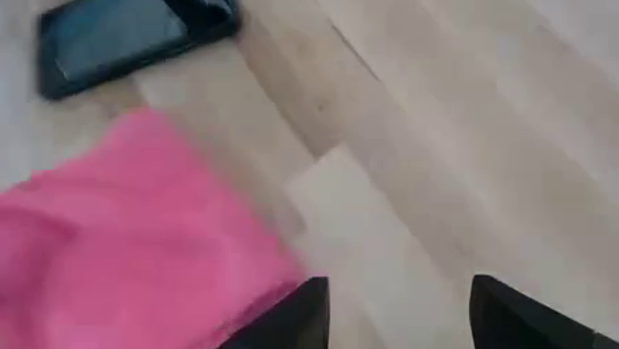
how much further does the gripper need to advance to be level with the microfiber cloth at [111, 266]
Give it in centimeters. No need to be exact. 12
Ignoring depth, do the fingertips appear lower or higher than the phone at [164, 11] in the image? lower
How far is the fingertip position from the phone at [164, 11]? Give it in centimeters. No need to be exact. 29
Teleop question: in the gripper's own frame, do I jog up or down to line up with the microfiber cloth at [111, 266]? down
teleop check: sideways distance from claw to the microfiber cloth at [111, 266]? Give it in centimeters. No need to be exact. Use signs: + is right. -14
